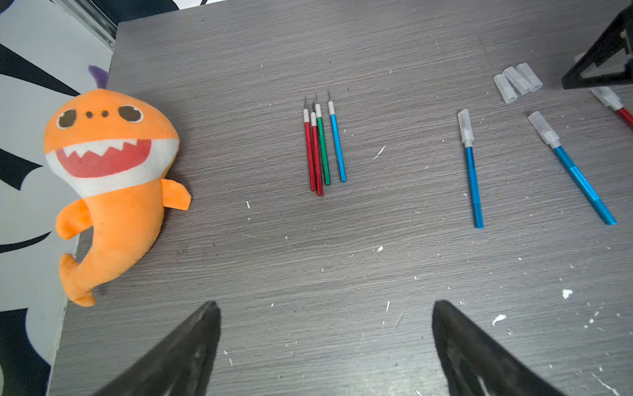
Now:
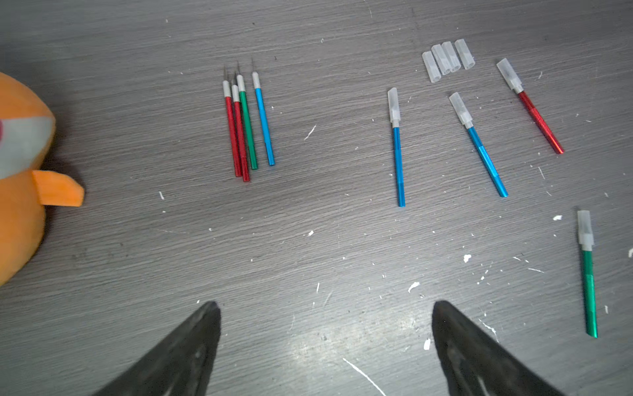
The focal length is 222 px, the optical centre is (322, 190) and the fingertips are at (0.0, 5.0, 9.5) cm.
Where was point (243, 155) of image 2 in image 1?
[318, 172]
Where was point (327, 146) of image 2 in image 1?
[396, 165]
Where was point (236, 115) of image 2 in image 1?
[313, 137]
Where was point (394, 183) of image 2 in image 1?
[469, 203]
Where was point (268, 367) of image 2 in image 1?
[335, 384]
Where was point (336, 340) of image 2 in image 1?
[409, 368]
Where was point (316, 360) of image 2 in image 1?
[387, 387]
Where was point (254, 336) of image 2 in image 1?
[322, 349]
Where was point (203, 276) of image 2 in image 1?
[278, 280]
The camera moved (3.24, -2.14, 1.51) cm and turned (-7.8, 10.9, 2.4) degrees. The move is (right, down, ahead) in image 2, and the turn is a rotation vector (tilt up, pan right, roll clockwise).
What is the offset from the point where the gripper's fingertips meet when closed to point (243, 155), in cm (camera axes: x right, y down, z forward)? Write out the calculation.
In image 1: (318, 172)
Lens distortion: small
With the camera's turn undone = (318, 172) rotated by (7.8, -10.9, -2.4) degrees = (273, 141)
Parallax in x = 273 - 243 = 30 px
Pixels from centre = 273 - 322 = -49 px
Depth = (focal length * move right - pixels from centre * move ahead) / parallax = (222 * 3.24 - (-49) * 1.51) / 30 = (719.28 - (-73.99)) / 30 = 793.27 / 30 = 26.4 cm
Right of the camera ≈ -9.4 cm
Down from the camera ≈ -3.9 cm
From the fingertips = (right, down, depth) - fingertips = (-9.4, -3.9, 26.4) - (0.0, 5.0, 9.5) = (-9.4, -8.9, 16.9) cm
Would closing now pinch that exact spot? no
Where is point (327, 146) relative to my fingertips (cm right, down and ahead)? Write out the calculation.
In image 1: (396, 165)
Lens distortion: small
With the camera's turn undone = (396, 165) rotated by (7.8, -10.9, -2.4) degrees = (351, 133)
Parallax in x = 351 - 327 = 24 px
Pixels from centre = 351 - 322 = 29 px
Depth = (focal length * move right - pixels from centre * move ahead) / parallax = (222 * 3.24 - 29 * 1.51) / 24 = (719.28 - 43.79) / 24 = 675.49 / 24 = 28.1 cm
Right of the camera ≈ 0.6 cm
Down from the camera ≈ -5.2 cm
From the fingertips = (right, down, depth) - fingertips = (0.6, -5.2, 28.1) - (0.0, 5.0, 9.5) = (0.6, -10.2, 18.6) cm
Would closing now pinch that exact spot? no
